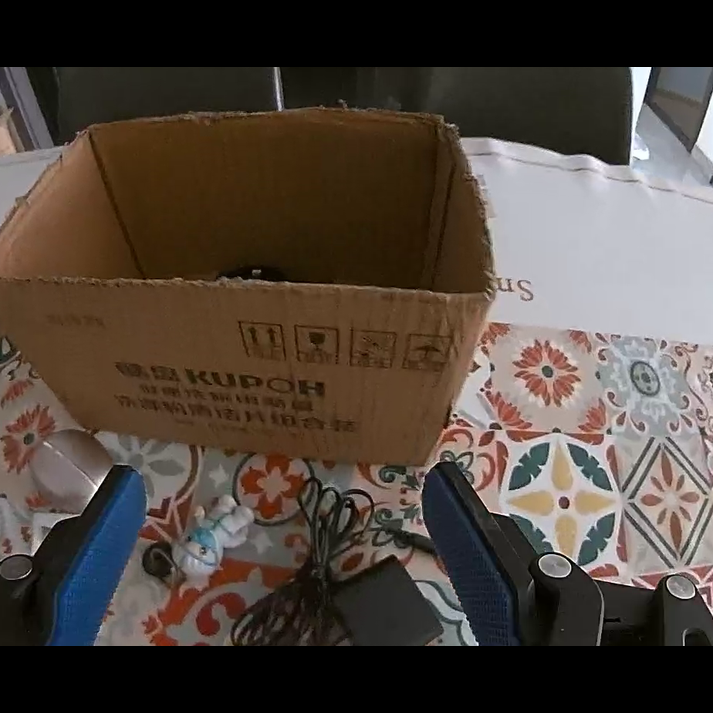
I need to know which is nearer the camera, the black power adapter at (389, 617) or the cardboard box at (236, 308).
The cardboard box is the nearer one.
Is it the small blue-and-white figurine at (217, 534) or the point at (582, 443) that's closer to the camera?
It's the small blue-and-white figurine at (217, 534).
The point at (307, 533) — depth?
Estimated at 0.261 meters.
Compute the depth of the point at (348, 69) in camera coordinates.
I'd estimate 2.384 meters.
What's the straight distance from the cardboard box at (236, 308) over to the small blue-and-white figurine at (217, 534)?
That's roughly 0.137 meters.
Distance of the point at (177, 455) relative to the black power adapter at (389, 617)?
That's roughly 0.166 meters.
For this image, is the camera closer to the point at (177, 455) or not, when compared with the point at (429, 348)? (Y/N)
N.
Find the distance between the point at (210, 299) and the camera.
That's 0.168 meters.
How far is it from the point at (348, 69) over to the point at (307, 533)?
Just about 2.749 meters.
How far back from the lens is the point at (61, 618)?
Depth: 0.056 meters.
